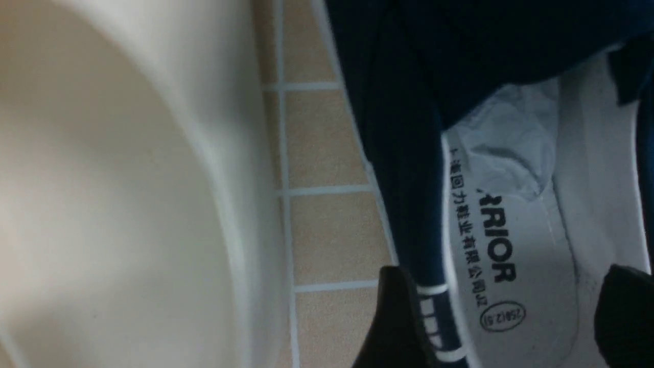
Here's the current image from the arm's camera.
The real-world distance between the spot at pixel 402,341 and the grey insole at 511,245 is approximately 0.100 m.
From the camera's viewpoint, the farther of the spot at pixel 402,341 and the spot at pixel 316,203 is the spot at pixel 316,203.
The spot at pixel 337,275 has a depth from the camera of 0.189 m.
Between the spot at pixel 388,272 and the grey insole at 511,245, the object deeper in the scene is the grey insole at 511,245.
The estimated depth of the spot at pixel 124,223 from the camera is 0.162 m.
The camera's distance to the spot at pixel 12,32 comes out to 0.146 m.
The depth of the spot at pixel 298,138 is 0.179 m.
